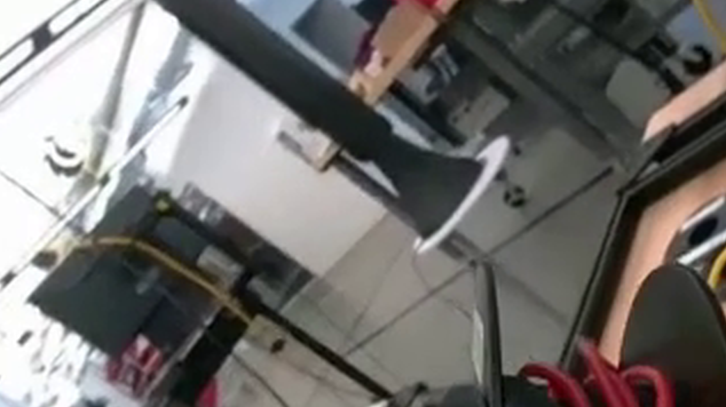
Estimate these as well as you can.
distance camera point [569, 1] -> 7.8ft.
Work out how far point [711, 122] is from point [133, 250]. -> 7.5ft.
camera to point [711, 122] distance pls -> 2.1ft.
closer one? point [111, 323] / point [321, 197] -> Point [111, 323].
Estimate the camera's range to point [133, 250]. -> 8.6ft.
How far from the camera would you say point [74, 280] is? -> 8.4ft.
